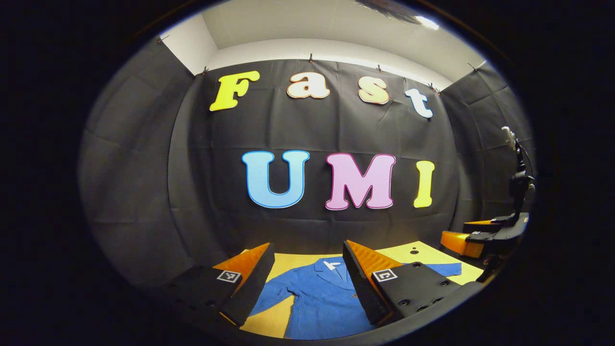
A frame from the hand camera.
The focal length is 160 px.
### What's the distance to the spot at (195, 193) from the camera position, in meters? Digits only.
0.686

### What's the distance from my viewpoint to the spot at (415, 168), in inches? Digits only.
28.1

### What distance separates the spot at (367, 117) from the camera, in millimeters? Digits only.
708

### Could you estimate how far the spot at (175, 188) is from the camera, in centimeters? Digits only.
57.8

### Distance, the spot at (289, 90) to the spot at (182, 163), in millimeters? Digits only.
739

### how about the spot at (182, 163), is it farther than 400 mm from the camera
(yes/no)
Yes

